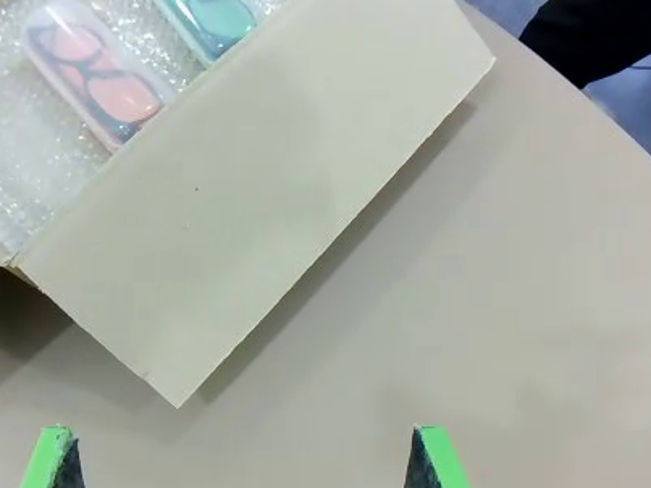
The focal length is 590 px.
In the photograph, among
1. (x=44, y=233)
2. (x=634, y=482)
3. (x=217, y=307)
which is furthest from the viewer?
(x=634, y=482)

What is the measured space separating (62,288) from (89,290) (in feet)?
0.051

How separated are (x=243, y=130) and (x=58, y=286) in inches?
5.42

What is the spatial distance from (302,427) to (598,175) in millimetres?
306

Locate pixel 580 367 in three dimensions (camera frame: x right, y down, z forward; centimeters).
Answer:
(18.7, 8.6, 39.0)

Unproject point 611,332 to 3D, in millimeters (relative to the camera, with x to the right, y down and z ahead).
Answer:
(217, 62, 400)

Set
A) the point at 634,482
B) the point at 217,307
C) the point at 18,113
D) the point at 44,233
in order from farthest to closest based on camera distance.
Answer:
the point at 18,113, the point at 634,482, the point at 217,307, the point at 44,233

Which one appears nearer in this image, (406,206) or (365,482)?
(365,482)

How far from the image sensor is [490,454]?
14.42 inches

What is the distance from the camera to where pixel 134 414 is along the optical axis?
0.356m

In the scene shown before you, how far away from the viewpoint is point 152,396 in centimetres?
36.1

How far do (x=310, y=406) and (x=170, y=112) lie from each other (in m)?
0.203

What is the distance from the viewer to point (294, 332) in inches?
15.03

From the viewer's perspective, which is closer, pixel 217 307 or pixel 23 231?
pixel 217 307

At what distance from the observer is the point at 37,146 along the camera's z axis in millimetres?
397

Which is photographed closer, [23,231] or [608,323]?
[23,231]

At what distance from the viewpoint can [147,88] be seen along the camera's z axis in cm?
41.2

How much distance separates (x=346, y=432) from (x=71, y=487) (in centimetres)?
26.0

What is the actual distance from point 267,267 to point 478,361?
160mm

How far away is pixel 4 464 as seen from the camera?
1.104 ft

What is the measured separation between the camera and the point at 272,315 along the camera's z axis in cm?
38.4

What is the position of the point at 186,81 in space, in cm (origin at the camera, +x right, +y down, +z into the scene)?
(-10.3, -12.4, 42.1)

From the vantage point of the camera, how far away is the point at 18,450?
1.118 feet
